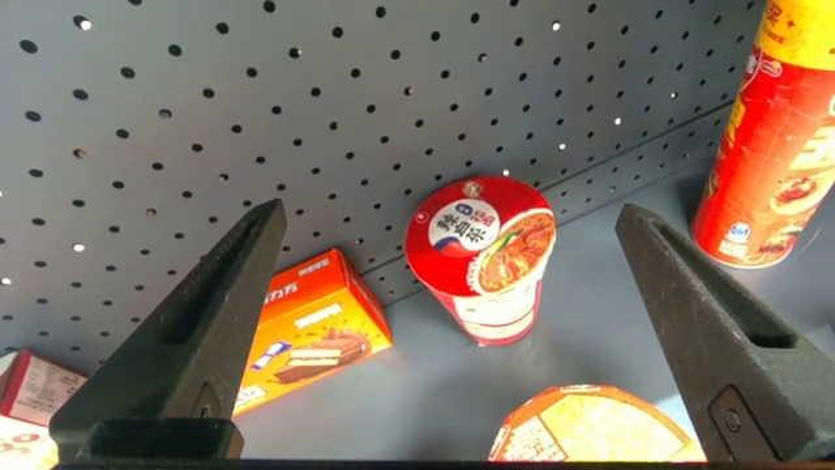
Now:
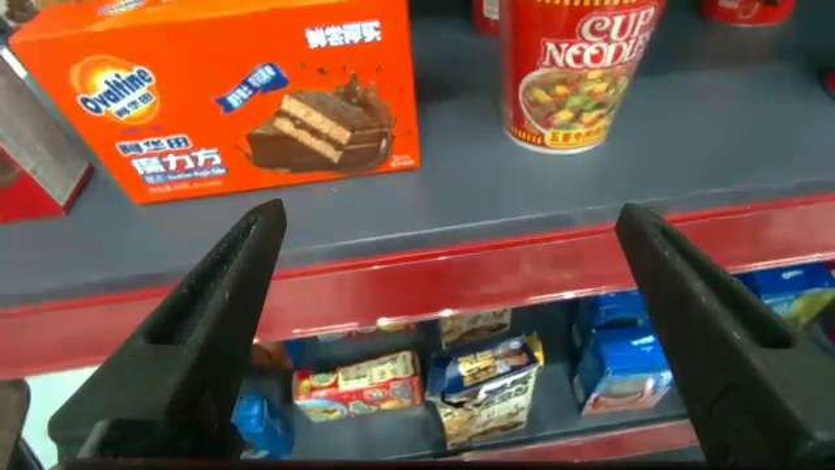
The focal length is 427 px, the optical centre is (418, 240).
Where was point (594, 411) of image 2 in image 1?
out of view
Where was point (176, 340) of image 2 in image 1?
on the gripper
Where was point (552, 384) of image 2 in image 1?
out of view
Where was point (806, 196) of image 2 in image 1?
out of view
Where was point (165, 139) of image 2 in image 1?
out of view
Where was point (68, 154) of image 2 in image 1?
out of view
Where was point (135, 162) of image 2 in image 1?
out of view
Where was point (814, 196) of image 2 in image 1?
out of view
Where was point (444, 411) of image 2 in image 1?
out of view
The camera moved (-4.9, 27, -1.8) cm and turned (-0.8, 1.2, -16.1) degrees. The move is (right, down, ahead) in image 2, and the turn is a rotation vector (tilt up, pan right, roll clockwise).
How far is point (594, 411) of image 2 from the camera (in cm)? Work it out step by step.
In image 1: out of view, so can't triangulate
Estimated depth ≈ 57.3 cm
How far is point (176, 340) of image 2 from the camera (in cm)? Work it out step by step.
In image 1: it moves with the camera, so can't triangulate
Estimated depth ≈ 8.2 cm
